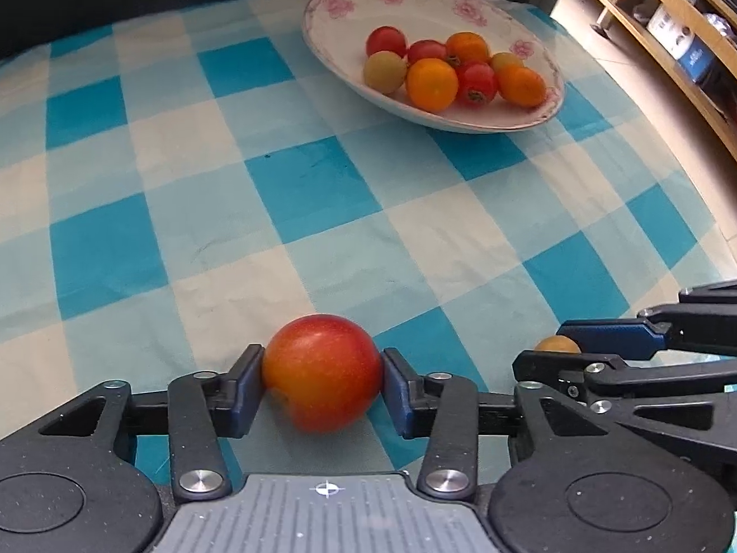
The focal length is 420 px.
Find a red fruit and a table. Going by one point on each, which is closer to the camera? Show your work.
Red fruit: pixel (322, 373), depth ~ 12.5 cm
Table: pixel (116, 241), depth ~ 18.3 cm
Compare the depths: 12.5 < 18.3
Closer to the camera: red fruit
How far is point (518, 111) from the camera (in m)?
0.236
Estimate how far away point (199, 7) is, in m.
0.281
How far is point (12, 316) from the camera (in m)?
0.155
